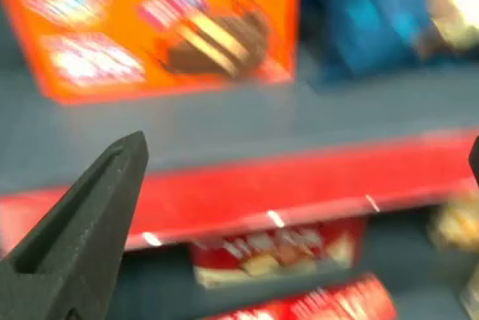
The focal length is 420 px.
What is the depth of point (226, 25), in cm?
29.0
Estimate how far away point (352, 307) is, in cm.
51.5
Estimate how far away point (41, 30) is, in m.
0.269
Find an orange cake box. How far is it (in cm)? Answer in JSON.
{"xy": [153, 10], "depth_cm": 27.5}
